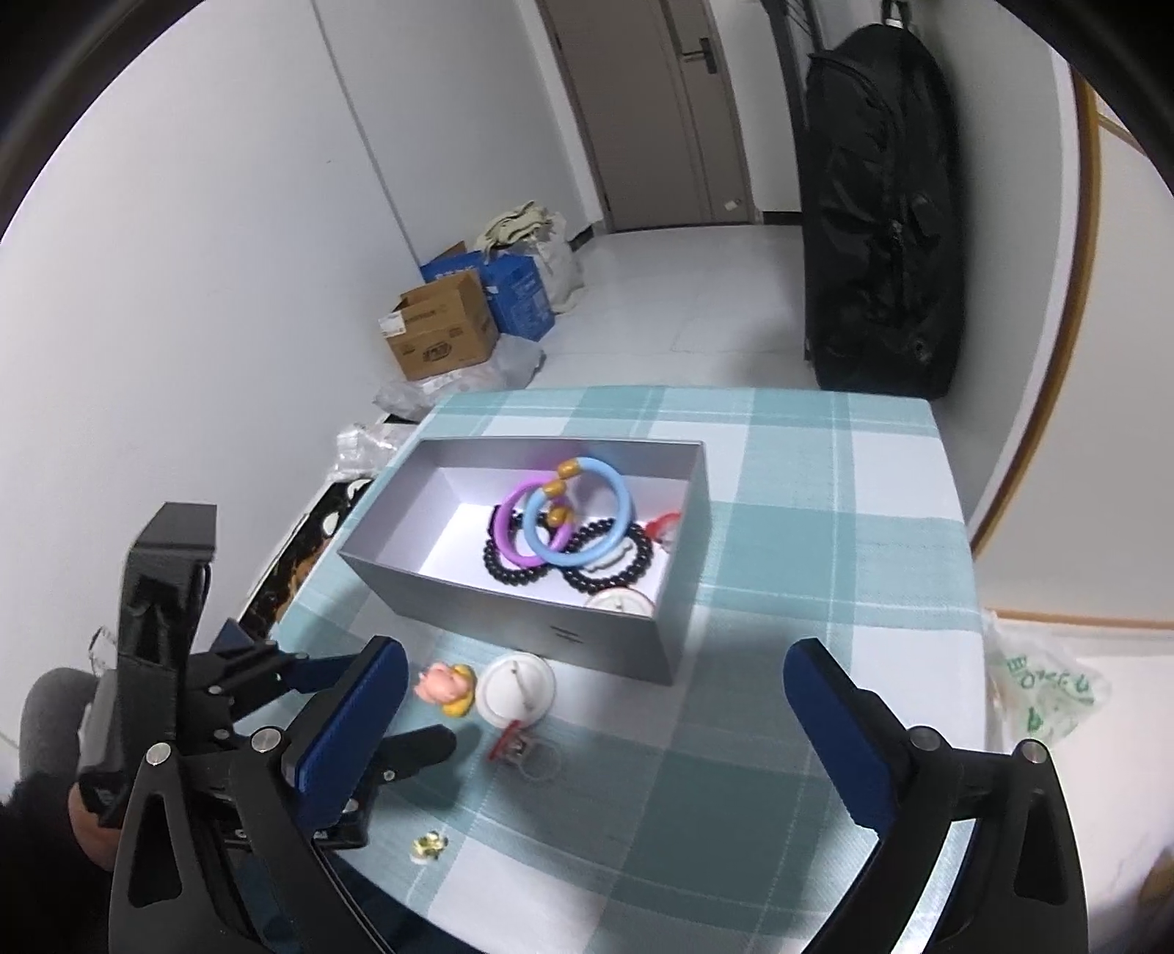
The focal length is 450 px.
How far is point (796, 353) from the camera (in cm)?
107.9
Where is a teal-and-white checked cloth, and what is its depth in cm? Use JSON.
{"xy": [690, 823], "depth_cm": 15.0}
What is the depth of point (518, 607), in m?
0.180
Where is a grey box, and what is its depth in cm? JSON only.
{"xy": [417, 544], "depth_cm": 28.2}
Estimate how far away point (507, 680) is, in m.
0.216
